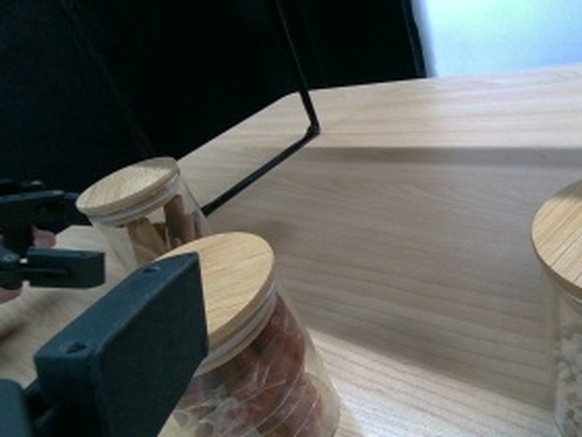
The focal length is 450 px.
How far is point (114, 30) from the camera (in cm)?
117.5
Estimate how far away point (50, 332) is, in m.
0.334
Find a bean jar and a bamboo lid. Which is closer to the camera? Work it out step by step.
Bean jar: at (137, 204), depth ~ 26.8 cm
Bamboo lid: at (235, 253), depth ~ 17.1 cm
Comparison: 17.1 < 26.8
Closer to the camera: bamboo lid
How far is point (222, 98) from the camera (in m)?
1.448
